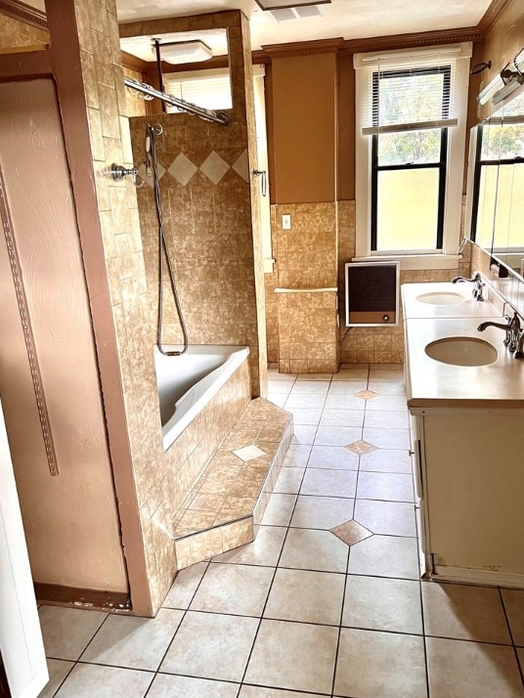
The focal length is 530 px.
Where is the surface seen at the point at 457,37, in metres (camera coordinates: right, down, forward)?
(1.46, -2.33, 4.00)

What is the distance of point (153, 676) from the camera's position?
1821 mm

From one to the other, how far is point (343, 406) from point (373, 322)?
0.99 m

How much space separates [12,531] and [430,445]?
58.5 inches

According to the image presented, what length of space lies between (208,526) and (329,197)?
3020 mm

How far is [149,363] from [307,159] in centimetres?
298

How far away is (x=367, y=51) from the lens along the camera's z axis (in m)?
4.21

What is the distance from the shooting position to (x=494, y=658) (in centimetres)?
182

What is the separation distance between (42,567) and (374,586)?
1.35m

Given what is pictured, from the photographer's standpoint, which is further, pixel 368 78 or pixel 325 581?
pixel 368 78

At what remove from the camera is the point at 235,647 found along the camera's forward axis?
1.92 m

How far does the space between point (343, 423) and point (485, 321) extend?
1.24 meters

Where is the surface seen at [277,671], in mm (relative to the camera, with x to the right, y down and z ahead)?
(52, 1101, 1811)

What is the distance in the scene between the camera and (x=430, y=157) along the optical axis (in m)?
4.38

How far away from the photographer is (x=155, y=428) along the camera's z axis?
2122 mm

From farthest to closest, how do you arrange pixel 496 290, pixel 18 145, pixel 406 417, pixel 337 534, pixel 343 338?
pixel 343 338 → pixel 406 417 → pixel 496 290 → pixel 337 534 → pixel 18 145

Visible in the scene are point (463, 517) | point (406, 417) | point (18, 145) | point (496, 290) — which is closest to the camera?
point (18, 145)

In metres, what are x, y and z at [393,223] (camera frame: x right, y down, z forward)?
(1.14, -1.09, 4.61)

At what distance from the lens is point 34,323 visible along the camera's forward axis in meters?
1.84

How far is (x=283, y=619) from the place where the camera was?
2033 mm

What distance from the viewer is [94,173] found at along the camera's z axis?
5.51 feet

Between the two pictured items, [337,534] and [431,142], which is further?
[431,142]

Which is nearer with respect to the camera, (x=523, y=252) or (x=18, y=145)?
(x=18, y=145)
